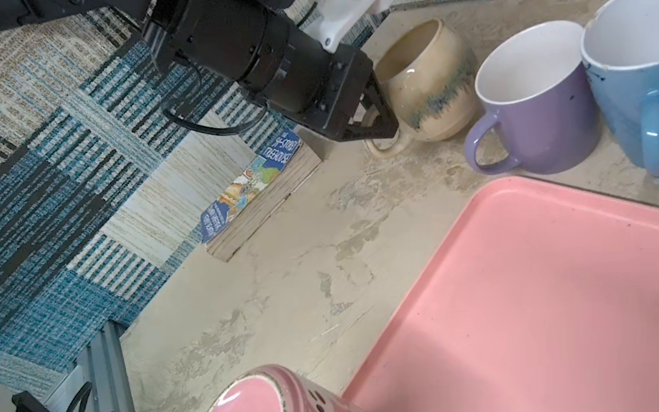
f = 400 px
Q1. Please give distance of the purple mug @ <534, 108> from the book @ <250, 189>.
a. 42.8 cm
b. 92.7 cm
c. 136.3 cm
d. 63.0 cm
A1. a.

Q2. i need the depth for the purple mug @ <534, 108>
a. 55.3 cm
b. 27.9 cm
A2. b.

Q3. Tell me the distance from the viewpoint to the book @ <250, 189>.
a. 61.4 cm
b. 31.1 cm
c. 240.3 cm
d. 121.5 cm
A3. a.

Q4. How far into the scene is the spot at <316, 85>, counting from the camera?
a. 22.0 cm
b. 31.6 cm
A4. b.

Q5. Compared with the spot at <352, 311>, is the spot at <655, 151> farther from the camera?
a. No
b. Yes
A5. a.

